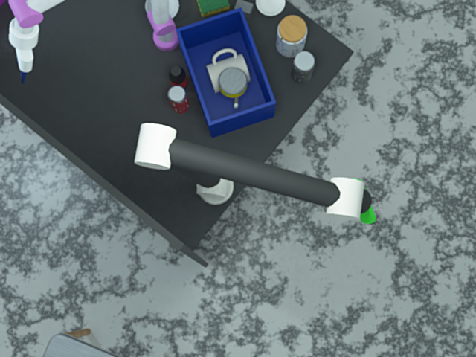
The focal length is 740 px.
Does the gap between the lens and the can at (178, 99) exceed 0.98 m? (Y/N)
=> Y
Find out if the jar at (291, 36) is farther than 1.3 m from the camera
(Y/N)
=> Y
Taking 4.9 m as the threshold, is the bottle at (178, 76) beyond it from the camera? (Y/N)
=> N
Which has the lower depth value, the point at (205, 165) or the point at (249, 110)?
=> point at (205, 165)
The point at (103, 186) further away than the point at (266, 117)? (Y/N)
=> N
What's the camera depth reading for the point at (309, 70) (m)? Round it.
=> 2.2
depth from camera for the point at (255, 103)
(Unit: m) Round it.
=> 2.3
